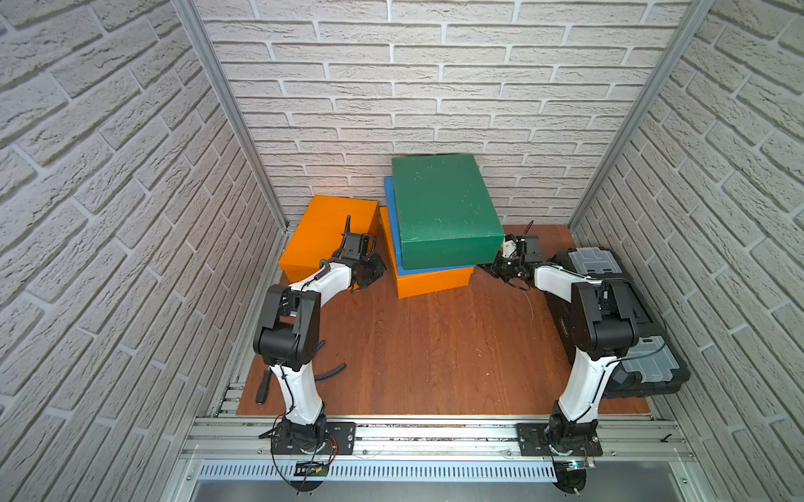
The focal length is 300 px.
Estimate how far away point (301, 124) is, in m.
0.949
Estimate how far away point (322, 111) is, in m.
0.920
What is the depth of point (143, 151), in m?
0.605
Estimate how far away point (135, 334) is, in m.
0.599
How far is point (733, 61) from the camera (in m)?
0.640
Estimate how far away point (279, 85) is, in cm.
86.1
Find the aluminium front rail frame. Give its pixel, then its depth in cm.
(421, 450), 74.9 cm
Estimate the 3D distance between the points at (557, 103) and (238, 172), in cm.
100.1
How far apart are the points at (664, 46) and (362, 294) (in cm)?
109.1
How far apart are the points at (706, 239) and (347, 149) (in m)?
1.003
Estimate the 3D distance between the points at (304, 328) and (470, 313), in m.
0.602
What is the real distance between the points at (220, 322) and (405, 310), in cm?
54.5
